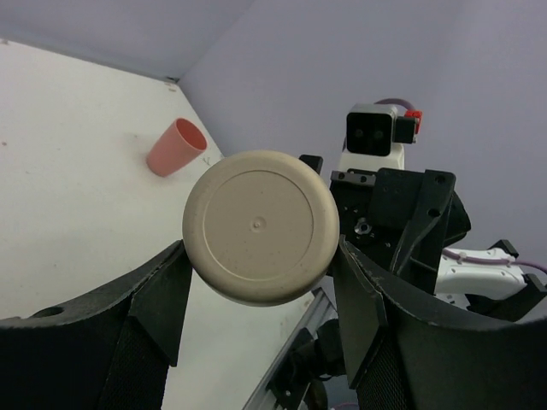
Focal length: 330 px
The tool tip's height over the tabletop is 321mm.
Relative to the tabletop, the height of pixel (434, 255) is 371mm.
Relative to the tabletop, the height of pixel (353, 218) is 328mm.
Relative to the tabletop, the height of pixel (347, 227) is 321mm.
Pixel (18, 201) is 0mm above the tabletop.
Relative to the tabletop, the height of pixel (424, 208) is 384mm.
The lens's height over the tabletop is 398mm.
